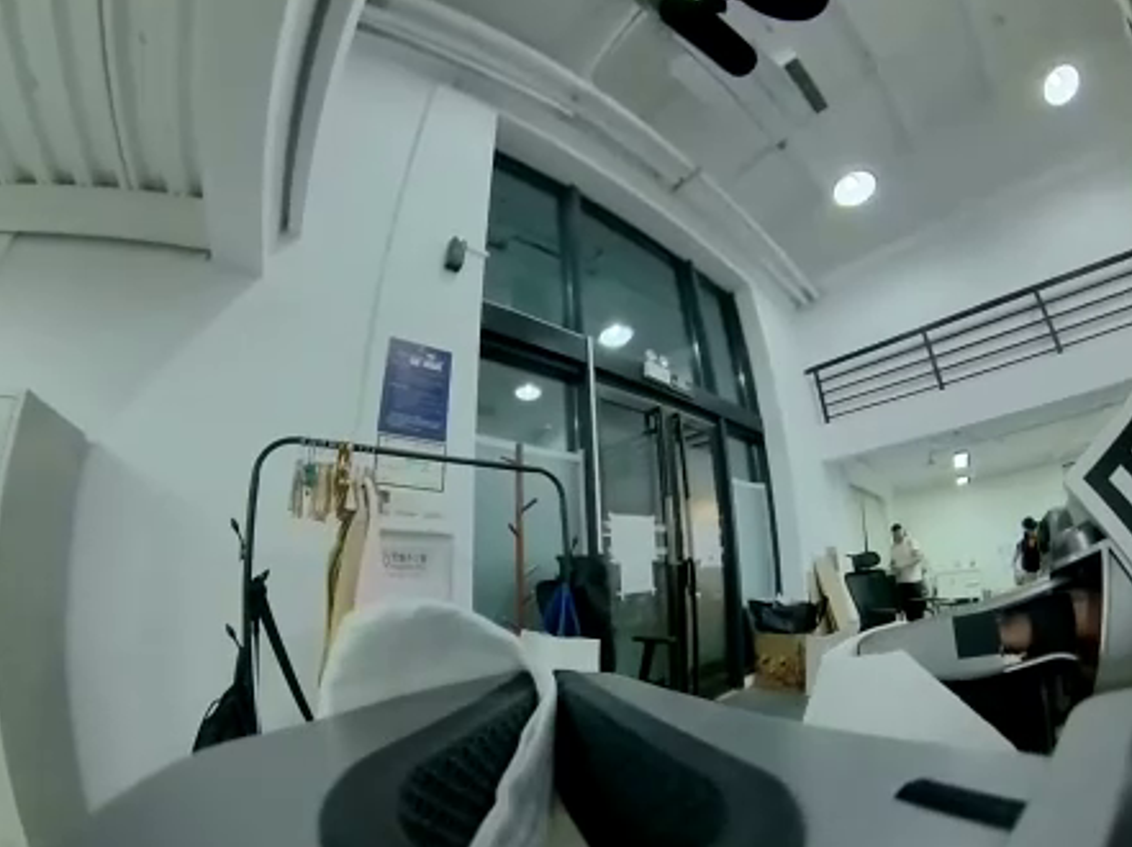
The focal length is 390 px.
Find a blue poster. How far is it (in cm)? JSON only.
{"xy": [414, 396], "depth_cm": 161.5}
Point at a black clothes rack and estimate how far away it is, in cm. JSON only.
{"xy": [255, 589], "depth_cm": 86.5}
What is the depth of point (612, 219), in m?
3.411
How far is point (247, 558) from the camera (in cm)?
87.5
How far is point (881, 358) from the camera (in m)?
3.951
